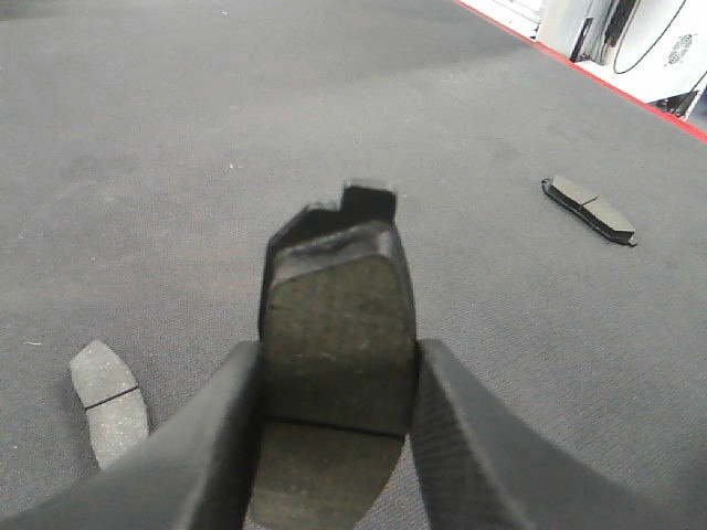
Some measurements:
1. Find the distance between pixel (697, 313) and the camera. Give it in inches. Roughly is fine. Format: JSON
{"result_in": 19}
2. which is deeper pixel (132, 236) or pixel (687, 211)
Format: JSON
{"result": "pixel (687, 211)"}
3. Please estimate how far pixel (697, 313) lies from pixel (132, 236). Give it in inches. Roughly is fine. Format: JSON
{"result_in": 20}
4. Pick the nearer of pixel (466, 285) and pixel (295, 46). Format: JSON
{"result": "pixel (466, 285)"}
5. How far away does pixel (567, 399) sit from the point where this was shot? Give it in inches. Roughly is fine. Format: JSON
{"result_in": 16}
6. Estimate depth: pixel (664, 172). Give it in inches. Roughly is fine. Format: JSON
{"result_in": 26}
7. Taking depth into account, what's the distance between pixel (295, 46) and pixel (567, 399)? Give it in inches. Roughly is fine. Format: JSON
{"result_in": 24}
